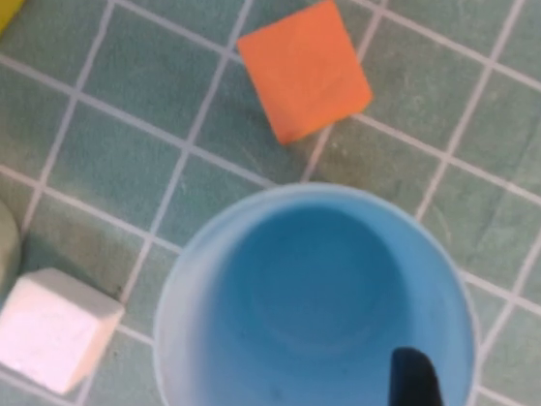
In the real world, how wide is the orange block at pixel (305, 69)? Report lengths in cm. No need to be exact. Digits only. 4
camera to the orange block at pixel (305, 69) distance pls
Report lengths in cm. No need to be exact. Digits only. 19
